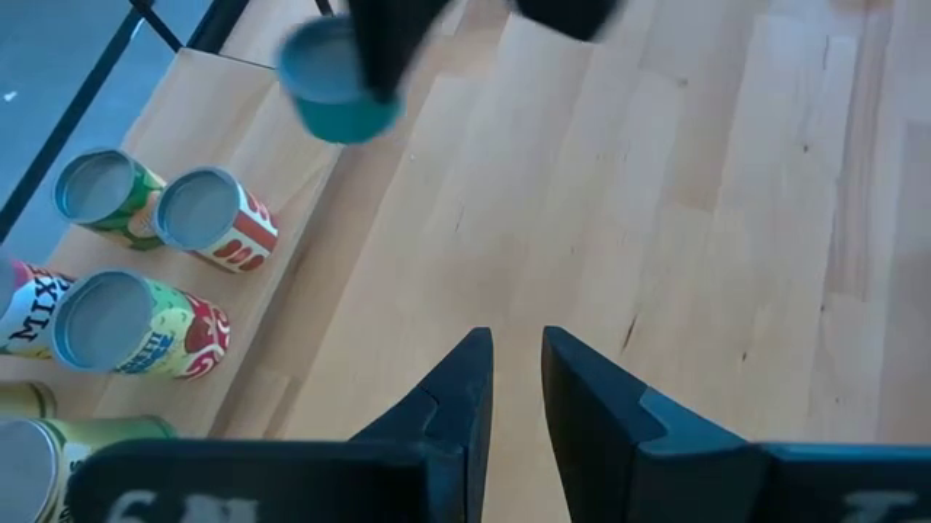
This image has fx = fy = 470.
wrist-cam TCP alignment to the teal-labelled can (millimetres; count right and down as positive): [-77, -48]
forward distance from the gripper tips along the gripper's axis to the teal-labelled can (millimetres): 157
